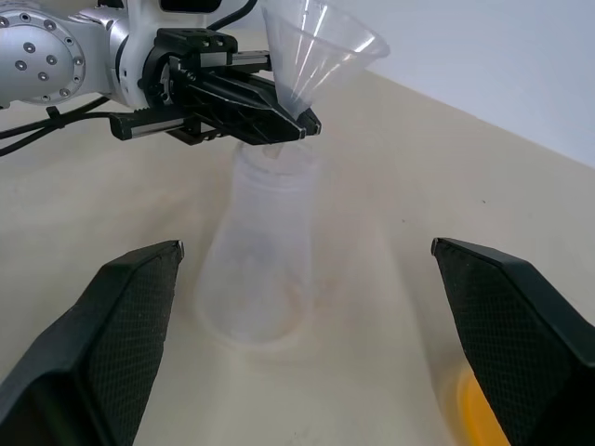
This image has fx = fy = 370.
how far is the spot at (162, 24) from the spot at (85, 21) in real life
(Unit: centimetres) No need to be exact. Around 6 cm, point to point.
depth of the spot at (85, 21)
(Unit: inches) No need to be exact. 9 in or so.
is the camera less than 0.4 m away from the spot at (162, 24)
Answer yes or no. yes
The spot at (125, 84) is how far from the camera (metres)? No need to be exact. I'd estimate 0.23 m.
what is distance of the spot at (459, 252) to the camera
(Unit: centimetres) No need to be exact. It's about 9 cm away.
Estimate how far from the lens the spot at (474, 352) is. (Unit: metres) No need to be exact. Somewhere near 0.08 m.
